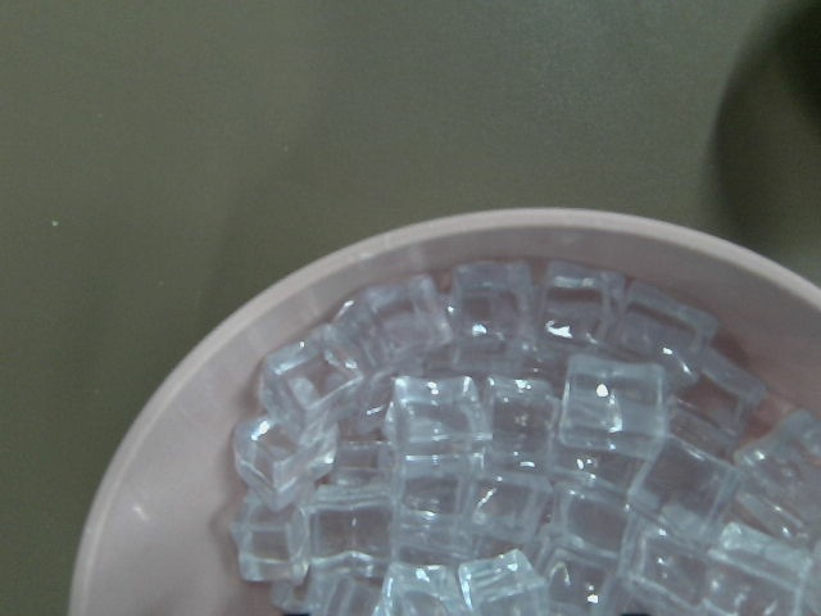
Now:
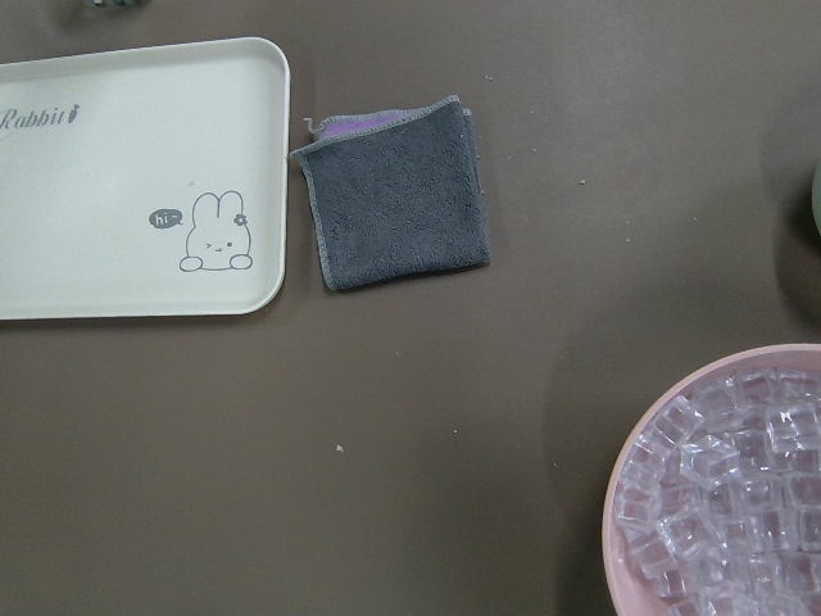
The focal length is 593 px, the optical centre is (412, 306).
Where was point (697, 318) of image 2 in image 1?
[547, 154]
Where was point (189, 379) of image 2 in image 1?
out of view
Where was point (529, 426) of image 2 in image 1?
[190, 255]
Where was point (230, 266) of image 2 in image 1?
out of view
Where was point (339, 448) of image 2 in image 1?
out of view
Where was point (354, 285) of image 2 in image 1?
out of view
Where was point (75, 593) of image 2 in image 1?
out of view
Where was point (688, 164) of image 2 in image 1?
out of view
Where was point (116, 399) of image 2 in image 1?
out of view
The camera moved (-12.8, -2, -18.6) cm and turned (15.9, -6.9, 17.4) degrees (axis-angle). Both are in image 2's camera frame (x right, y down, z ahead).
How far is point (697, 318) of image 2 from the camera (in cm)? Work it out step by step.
In image 1: (547, 154)
Lens distortion: small
Corrected for the turn = (547, 154) rotated by (-15.9, 6.9, -17.4) degrees = (589, 274)
Shift in x = 589 - 697 = -108 px
Pixels from centre = 589 - 412 = 177 px
Depth = (focal length × move right - pixels from centre × move ahead) / shift = (593 × (-12.8) - 177 × (-18.6)) / (-108) = (-7590.4 - (-3292.2)) / (-108) = -4298.2 / (-108) = 39.8 cm
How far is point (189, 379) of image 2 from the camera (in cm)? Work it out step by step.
In image 1: out of view, so can't triangulate
Depth by eye ≈ 45.0 cm
